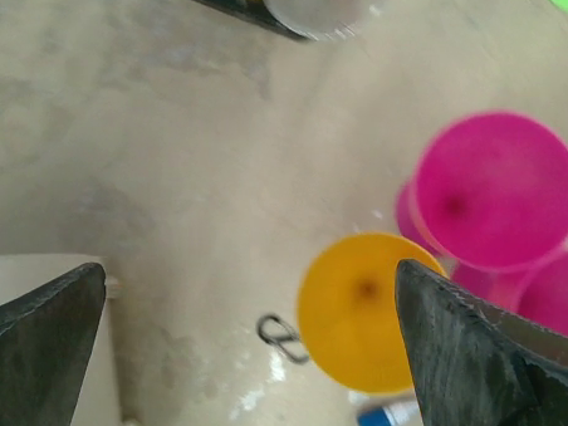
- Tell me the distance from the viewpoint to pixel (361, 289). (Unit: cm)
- roughly 35.1 cm
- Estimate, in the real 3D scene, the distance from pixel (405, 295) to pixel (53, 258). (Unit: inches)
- roughly 9.1 in
